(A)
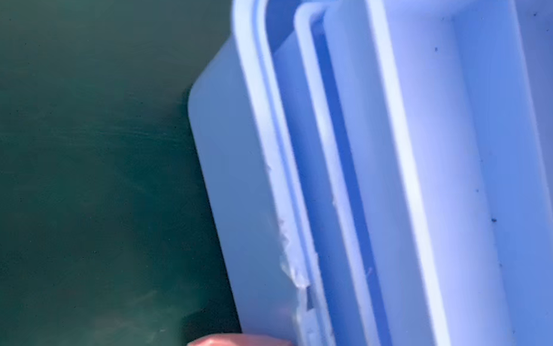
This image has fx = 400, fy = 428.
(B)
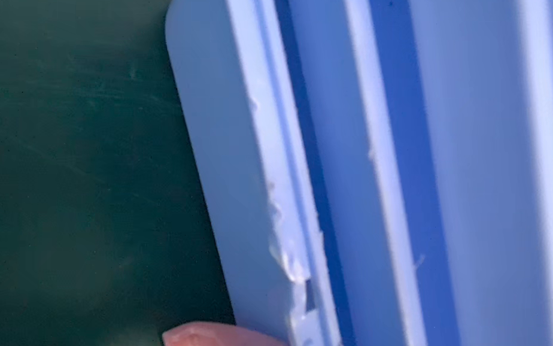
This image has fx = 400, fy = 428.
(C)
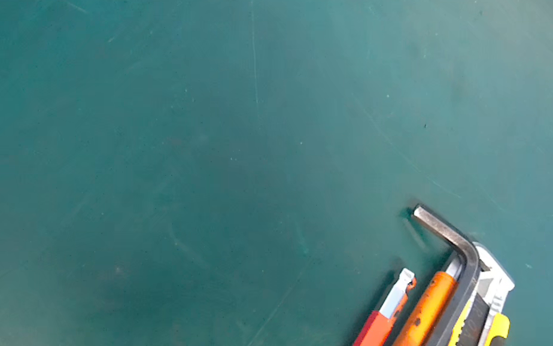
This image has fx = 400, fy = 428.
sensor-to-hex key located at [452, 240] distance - 207 mm
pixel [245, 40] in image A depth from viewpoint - 110 mm
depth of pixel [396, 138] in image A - 104 mm
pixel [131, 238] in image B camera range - 124 mm
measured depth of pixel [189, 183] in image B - 136 mm
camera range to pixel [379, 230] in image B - 79 mm
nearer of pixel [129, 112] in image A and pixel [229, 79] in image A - pixel [229, 79] in image A
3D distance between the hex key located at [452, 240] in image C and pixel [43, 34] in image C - 208 mm
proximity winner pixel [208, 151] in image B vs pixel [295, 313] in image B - pixel [295, 313] in image B
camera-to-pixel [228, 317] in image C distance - 166 mm
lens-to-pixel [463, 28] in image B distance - 72 mm
